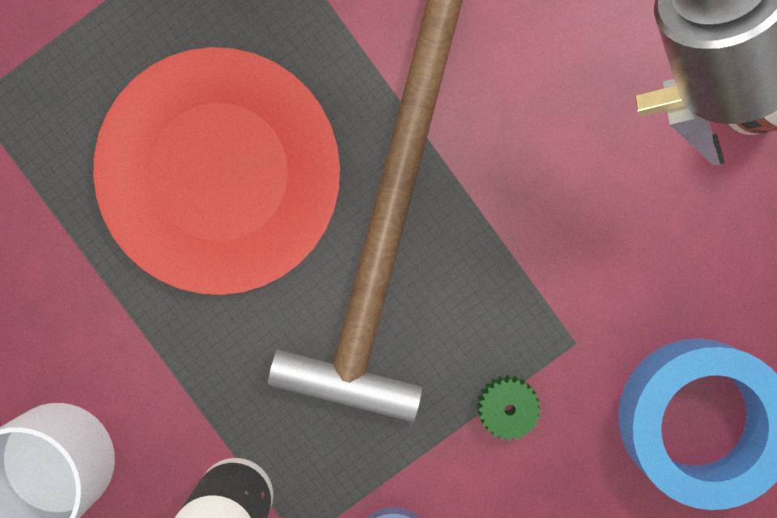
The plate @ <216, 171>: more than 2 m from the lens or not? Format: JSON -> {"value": false}
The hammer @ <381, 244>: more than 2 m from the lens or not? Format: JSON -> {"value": false}
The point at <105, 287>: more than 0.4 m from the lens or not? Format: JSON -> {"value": true}
